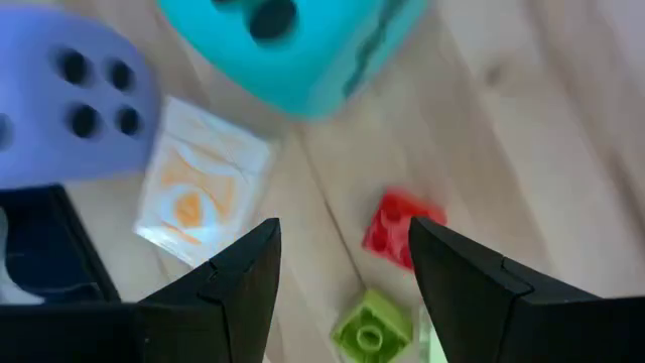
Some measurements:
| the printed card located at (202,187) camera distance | 7 inches |
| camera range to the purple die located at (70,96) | 6 inches |
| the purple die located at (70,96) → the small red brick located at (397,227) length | 6 inches |
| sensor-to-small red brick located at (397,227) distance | 6 inches |
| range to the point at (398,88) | 7 inches |
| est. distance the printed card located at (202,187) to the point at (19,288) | 9 inches |
